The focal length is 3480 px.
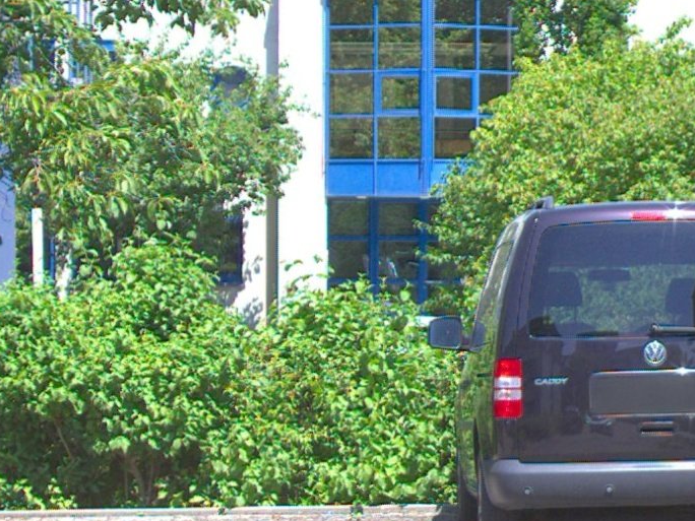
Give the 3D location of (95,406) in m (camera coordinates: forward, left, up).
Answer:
(21.36, 1.54, -0.89)

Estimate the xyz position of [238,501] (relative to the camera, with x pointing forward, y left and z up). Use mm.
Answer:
(21614, 675, -1482)

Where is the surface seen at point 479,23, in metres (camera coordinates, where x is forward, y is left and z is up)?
(69.18, -2.61, 4.66)

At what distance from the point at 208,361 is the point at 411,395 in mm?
1303

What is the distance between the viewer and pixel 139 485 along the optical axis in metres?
22.2

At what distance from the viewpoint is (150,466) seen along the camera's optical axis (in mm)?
22057

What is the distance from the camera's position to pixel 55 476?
71.5 ft

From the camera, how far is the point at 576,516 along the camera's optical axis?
17.9 metres

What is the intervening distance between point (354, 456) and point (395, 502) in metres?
0.77

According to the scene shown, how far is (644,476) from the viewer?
56.2 ft

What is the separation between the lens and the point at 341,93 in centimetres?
6989

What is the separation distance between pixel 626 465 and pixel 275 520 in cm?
431

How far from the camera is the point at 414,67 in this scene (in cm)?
6928

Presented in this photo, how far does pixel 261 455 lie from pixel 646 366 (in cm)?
487

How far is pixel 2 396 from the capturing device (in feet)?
70.5

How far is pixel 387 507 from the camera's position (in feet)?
70.0
